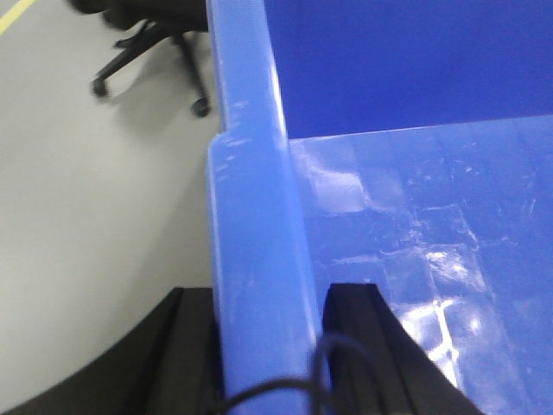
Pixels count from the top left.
Question: Can you measure the blue bin at (259, 215) to the spot at (42, 181)? (in cm)
Answer: Approximately 147.4 centimetres.

Question: What distance separates the blue bin at (259, 215) from the camera? (in cm)
Answer: Looks like 11.3 centimetres.

Question: Tell me the distance from the viewpoint to the spot at (174, 175). (in cm)
Answer: I'd estimate 143.5 centimetres.

Question: Which is at a greater distance from the camera, the spot at (485, 97) or the spot at (259, 394)?
Answer: That's the spot at (485, 97).

Question: Between the spot at (186, 360) and the spot at (363, 146), what's the distance? (in cm)
Answer: Straight line: 24.9 centimetres.

Question: The spot at (278, 389) is how far from the camera? (in cm)
Answer: Close to 9.9 centimetres.

Question: Tell me how far it is between the spot at (174, 175) and the spot at (278, 389). (in cm)
Answer: Around 137.5 centimetres, point to point.

Question: The spot at (186, 360) and the spot at (42, 181): which is further from the camera?
Answer: That would be the spot at (42, 181).

